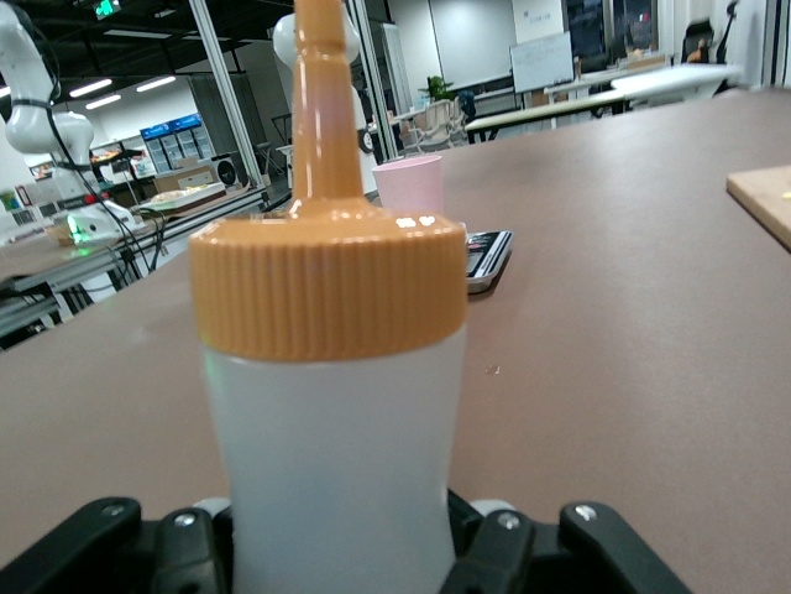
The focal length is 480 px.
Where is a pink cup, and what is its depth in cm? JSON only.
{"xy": [408, 182], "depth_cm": 49.4}
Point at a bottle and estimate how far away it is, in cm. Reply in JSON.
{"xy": [330, 306], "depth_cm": 8.3}
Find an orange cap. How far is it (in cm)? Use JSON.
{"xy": [339, 279], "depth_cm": 8.2}
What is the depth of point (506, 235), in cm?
53.6
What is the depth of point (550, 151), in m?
1.108
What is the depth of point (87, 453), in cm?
35.1
